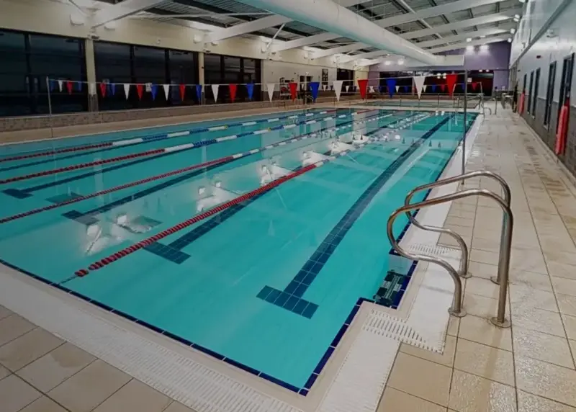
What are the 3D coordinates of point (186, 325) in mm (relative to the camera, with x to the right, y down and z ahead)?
(-556, 659, 2289)

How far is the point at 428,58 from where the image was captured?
64.2 ft

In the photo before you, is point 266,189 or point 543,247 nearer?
point 543,247

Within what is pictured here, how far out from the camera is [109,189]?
4.94 metres

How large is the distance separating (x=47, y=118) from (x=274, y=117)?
6.30m

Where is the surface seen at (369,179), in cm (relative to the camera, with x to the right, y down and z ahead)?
(107, -34, 546)

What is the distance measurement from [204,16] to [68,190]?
726 cm

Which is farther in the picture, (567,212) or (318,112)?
(318,112)

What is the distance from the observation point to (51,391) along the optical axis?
4.93 ft

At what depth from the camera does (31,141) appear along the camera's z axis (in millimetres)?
7387

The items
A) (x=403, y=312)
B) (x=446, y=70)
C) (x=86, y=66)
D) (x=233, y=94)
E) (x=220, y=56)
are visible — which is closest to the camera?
(x=403, y=312)

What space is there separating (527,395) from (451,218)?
2.02m

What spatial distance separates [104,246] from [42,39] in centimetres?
816

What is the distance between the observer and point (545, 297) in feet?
6.87

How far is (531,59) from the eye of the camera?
1108 cm

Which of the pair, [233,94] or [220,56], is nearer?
[233,94]

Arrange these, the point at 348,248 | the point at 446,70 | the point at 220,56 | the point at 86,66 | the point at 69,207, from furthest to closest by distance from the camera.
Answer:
1. the point at 446,70
2. the point at 220,56
3. the point at 86,66
4. the point at 69,207
5. the point at 348,248

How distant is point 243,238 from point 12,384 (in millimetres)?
2084

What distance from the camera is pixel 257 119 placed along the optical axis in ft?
41.2

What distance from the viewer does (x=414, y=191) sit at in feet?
7.70

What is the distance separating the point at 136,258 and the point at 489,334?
2.36 metres

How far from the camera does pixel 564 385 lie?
4.91 feet

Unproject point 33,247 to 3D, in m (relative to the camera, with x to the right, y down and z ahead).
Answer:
(-1.95, 0.32, 3.20)
